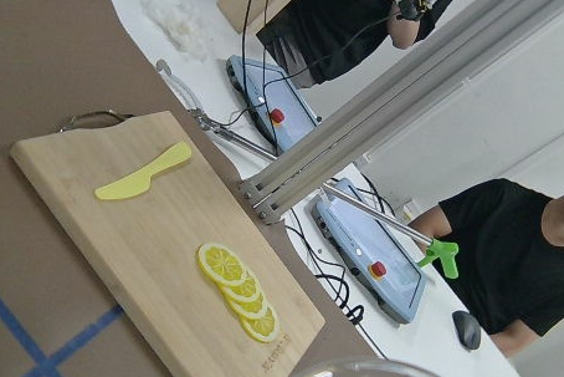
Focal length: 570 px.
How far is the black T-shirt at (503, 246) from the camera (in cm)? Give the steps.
Actual size ~ 45.8 cm
Endpoints: (461, 194), (561, 317)
Apparent size = sqrt((561 - 461)**2 + (317 - 194)**2) = 159 px
Depth = focal length * actual size / apparent size = 570 * 45.8 / 159 = 164.2 cm
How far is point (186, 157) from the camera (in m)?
0.68
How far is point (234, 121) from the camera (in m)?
1.08
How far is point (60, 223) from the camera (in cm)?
51.0
